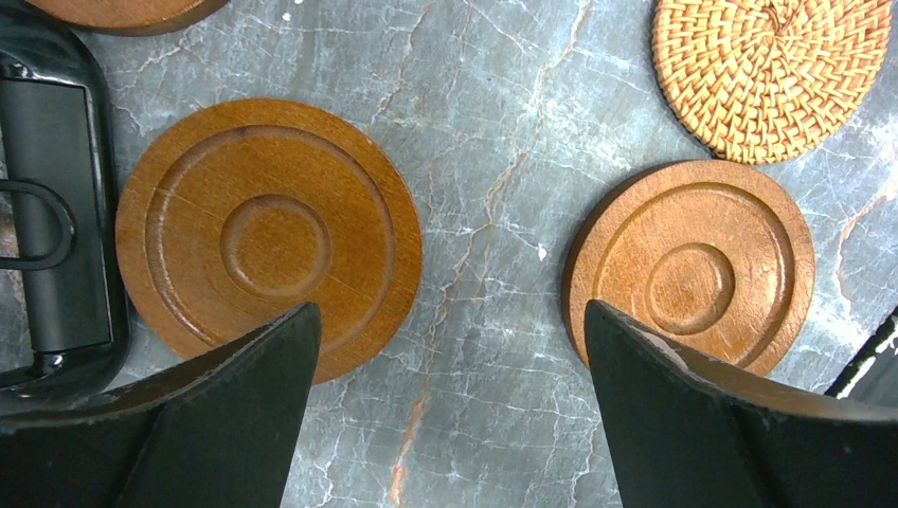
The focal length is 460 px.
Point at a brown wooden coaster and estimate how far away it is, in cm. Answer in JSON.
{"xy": [266, 222], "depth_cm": 17.2}
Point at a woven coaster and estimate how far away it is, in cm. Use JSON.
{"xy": [768, 64], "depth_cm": 17.9}
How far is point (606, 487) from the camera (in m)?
0.218
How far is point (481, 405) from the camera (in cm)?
20.2
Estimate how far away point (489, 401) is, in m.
0.202
